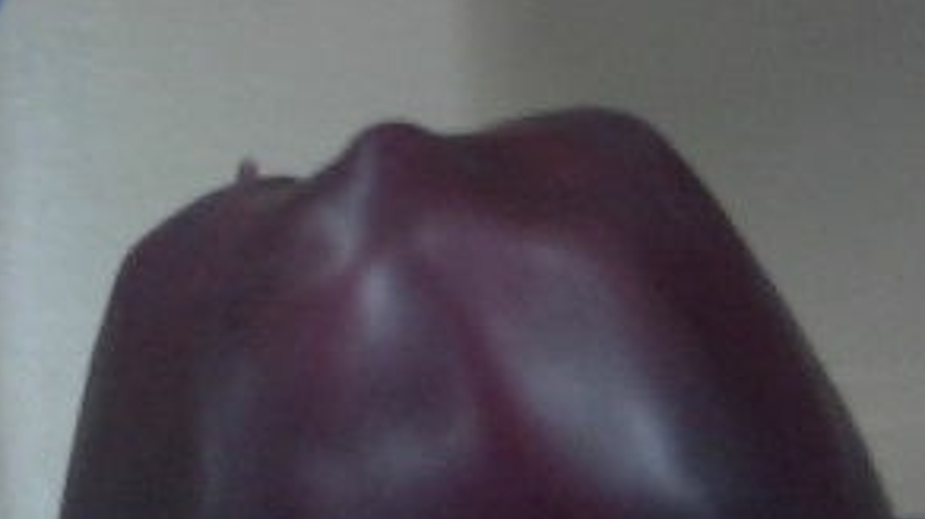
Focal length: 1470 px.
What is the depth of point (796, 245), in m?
0.24
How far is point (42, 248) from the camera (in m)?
0.25
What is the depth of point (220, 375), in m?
0.17
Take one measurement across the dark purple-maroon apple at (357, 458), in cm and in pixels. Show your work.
Physical span ≈ 9.8 cm
Edge pixels: (71, 458), (869, 458)
Apparent span = 869 − 71 = 798 px
